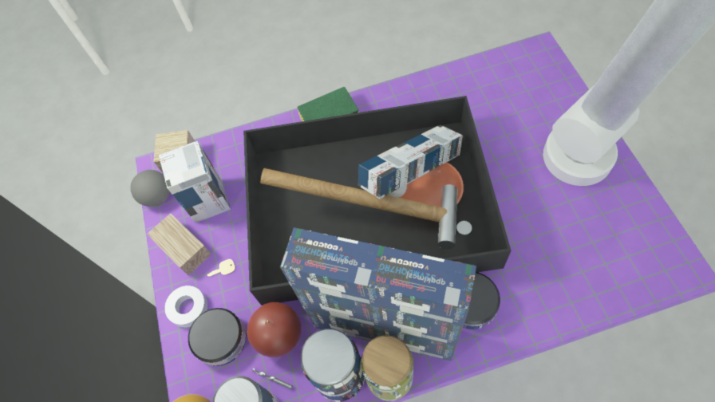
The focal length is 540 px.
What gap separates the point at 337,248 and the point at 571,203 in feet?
1.618

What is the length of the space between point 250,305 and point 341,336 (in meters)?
0.235

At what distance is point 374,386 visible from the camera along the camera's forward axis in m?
0.712

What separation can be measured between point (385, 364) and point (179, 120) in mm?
1599

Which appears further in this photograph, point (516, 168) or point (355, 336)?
point (516, 168)

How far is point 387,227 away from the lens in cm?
93.2

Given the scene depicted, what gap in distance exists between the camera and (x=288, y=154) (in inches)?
40.12

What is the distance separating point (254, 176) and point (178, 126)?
1.182m

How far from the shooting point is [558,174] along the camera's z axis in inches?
36.98

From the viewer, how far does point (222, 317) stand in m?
0.848

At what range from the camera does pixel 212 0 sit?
233.1cm

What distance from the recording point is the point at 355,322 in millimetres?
764

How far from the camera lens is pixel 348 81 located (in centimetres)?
206.1

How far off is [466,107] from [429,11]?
138.3cm

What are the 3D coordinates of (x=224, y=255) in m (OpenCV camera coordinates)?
(-0.229, 0.094, 0.936)

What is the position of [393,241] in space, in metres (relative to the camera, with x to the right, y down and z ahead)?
(0.061, 0.068, 0.919)

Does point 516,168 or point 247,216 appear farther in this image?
point 516,168

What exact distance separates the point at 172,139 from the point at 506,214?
0.608 metres

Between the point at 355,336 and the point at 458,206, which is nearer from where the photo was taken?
the point at 355,336

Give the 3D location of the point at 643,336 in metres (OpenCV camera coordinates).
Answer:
(0.811, 0.384, 1.540)

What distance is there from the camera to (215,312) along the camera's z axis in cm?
85.3
